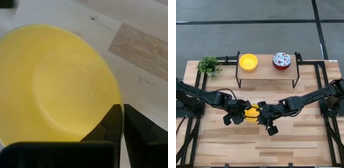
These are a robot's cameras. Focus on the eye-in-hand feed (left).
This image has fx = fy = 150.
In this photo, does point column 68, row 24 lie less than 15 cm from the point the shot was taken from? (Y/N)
N
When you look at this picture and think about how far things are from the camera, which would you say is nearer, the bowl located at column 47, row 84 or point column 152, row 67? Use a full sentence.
Looking at the bowl located at column 47, row 84 and point column 152, row 67, the camera sits closer to the bowl located at column 47, row 84.
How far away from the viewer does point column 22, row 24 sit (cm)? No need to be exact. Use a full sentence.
The camera sees point column 22, row 24 at a depth of 33 cm.
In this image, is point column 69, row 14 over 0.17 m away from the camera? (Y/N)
Y
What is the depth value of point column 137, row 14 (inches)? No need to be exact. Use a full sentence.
Point column 137, row 14 lies at roughly 8 in from the camera.
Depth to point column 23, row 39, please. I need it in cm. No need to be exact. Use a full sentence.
Point column 23, row 39 appears at a camera distance of 13 cm.
